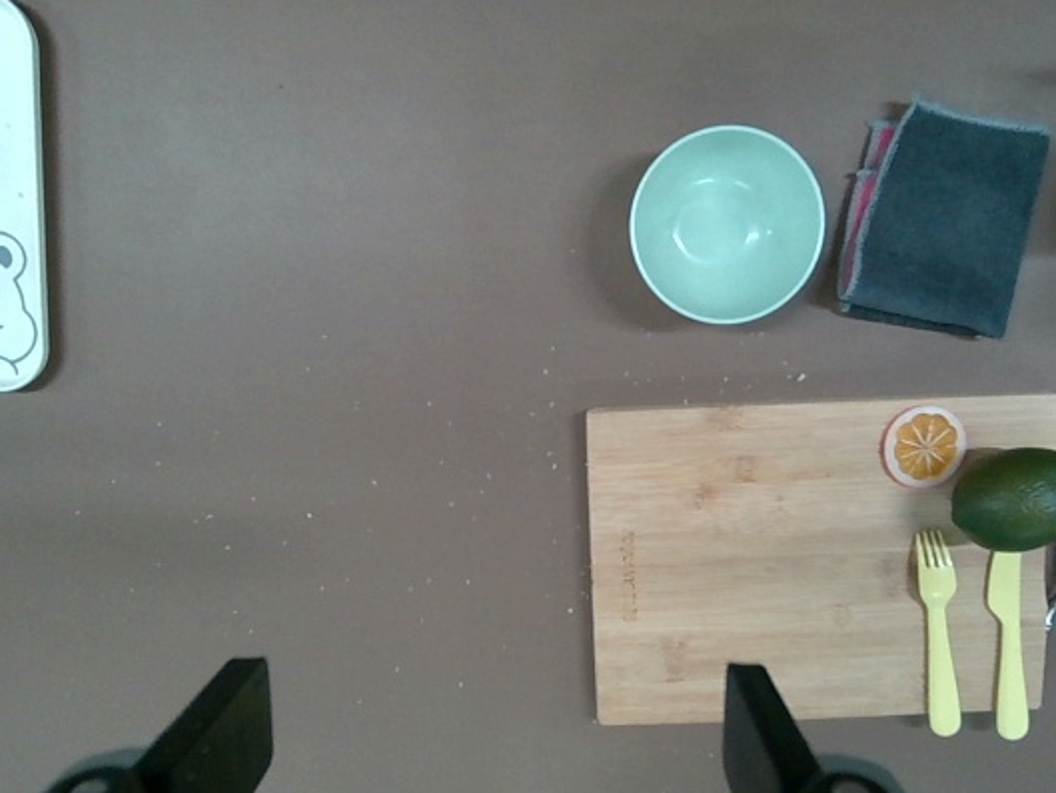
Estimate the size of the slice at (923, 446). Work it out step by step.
Physical span ≈ 5.6 cm
Edges: (883, 446), (965, 446)
Span in pixels = 965 - 883 = 82 px
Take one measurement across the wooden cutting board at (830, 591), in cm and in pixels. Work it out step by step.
Physical span ≈ 23.4 cm
Edges: (823, 403), (835, 715)
Span in pixels = √((835 - 823)² + (715 - 403)²) = 312 px
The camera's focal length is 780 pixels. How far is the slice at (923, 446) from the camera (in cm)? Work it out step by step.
Depth = focal length · physical span / span in pixels = 780 · 5.6 / 82 = 53.3 cm
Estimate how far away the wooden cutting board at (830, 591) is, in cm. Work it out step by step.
Depth = focal length · physical span / span in pixels = 780 · 23.4 / 312 = 58.5 cm
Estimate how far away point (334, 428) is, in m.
0.554
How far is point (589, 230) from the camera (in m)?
0.528
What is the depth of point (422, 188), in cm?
52.6
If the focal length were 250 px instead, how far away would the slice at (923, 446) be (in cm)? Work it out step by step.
Depth = focal length · physical span / span in pixels = 250 · 5.6 / 82 = 17.1 cm
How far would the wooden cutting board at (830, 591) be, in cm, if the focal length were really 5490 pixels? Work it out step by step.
Depth = focal length · physical span / span in pixels = 5490 · 23.4 / 312 = 411.7 cm
